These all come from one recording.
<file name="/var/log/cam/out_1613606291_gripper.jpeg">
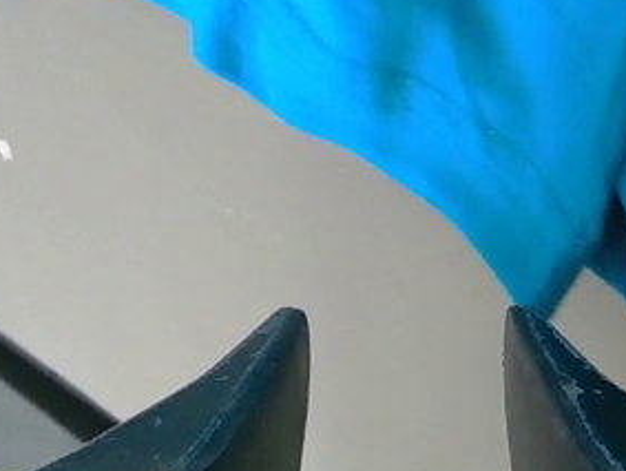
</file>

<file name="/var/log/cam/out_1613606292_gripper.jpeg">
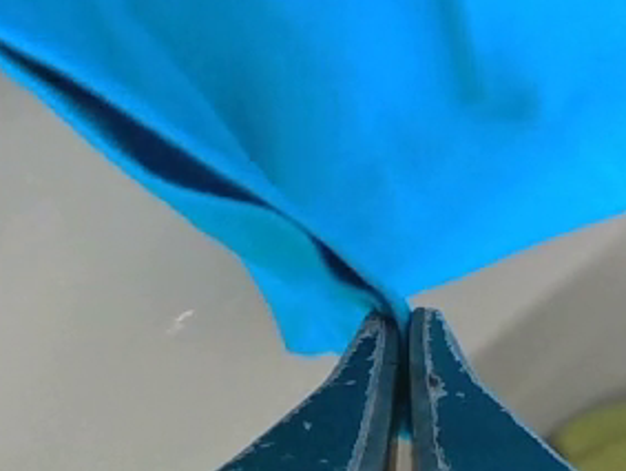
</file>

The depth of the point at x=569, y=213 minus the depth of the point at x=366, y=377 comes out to 19.4 centimetres.
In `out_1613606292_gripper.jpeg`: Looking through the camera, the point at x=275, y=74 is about 24.5 centimetres away.
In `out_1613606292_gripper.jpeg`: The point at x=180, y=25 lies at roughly 23.3 centimetres from the camera.
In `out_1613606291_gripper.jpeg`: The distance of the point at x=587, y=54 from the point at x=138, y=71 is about 14.3 centimetres.
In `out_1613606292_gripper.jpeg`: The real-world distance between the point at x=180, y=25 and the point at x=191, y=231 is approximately 6.3 centimetres.
